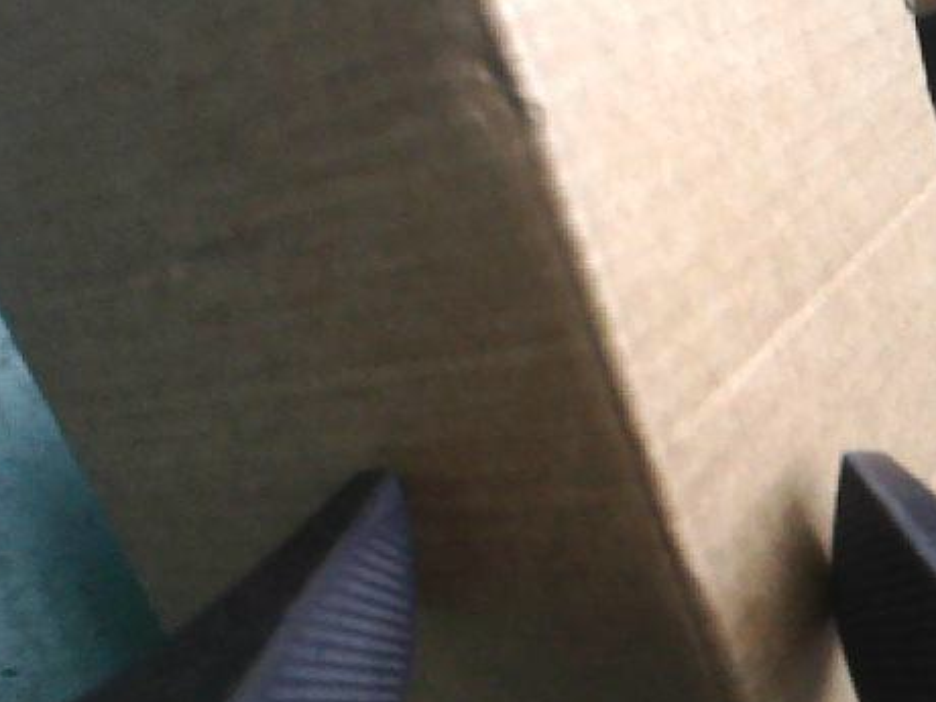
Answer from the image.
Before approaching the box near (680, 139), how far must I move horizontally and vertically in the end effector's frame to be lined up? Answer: You'd move 0.7 cm to the right and 4.5 cm up.
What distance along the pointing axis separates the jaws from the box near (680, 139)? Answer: The box near (680, 139): 1.2 cm.
